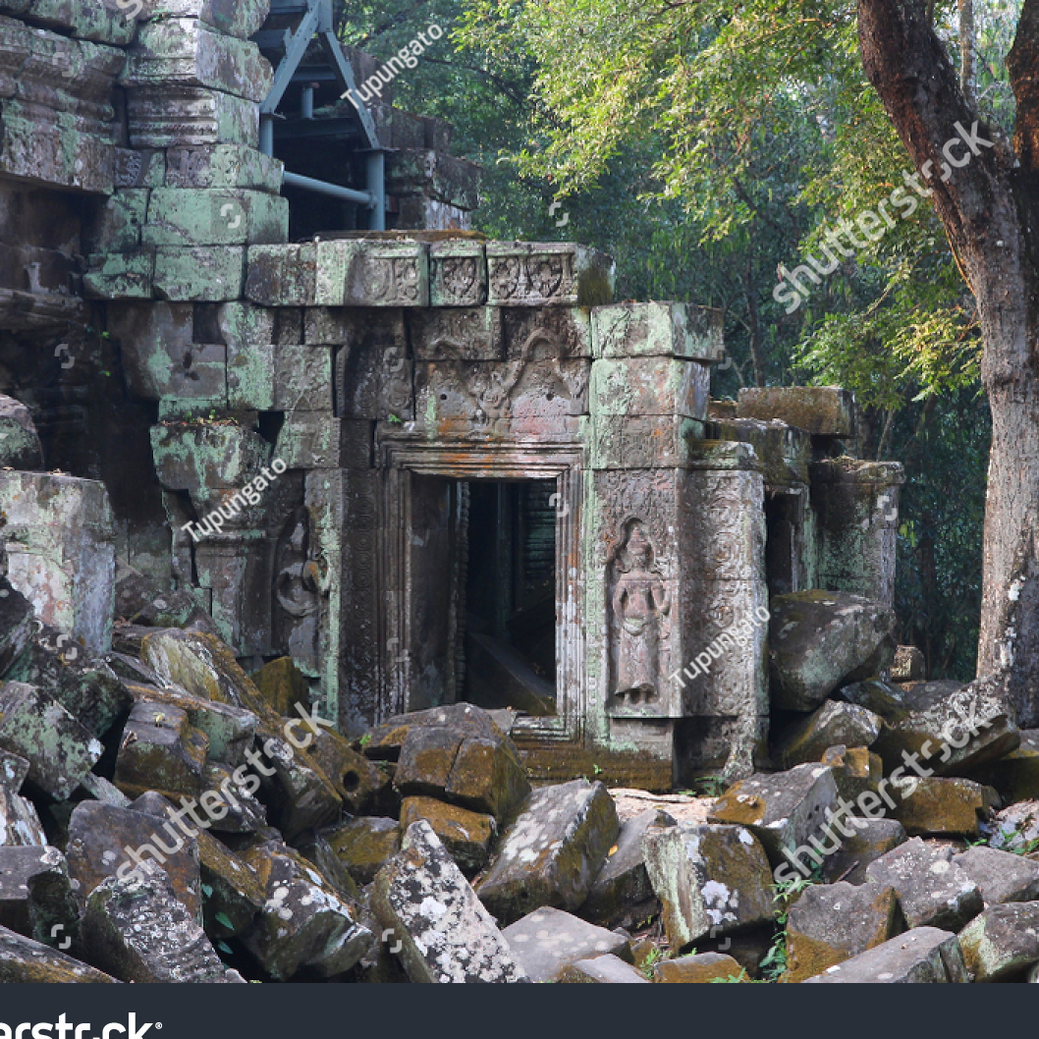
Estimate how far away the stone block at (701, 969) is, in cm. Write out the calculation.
Edge pixels: (653, 971), (745, 969)
True size: about 31.8 cm
Apparent size = sqrt((745 - 653)^2 + (971 - 969)^2) = 92 px
Focal length: about 3080 px
Depth = focal length * true size / apparent size = 3080 * 31.8 / 92 = 1064.6 cm
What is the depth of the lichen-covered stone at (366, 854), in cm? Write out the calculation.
Edge pixels: (340, 861), (397, 821)
True size: about 29.6 cm
Apparent size = sqrt((397 - 340)^2 + (861 - 821)^2) = 70 px
Depth = focal length * true size / apparent size = 3080 * 29.6 / 70 = 1302.4 cm
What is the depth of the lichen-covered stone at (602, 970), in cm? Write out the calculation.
Edge pixels: (553, 981), (650, 981)
True size: about 32.6 cm
Apparent size = 650 - 553 = 97 px
Depth = focal length * true size / apparent size = 3080 * 32.6 / 97 = 1035.1 cm
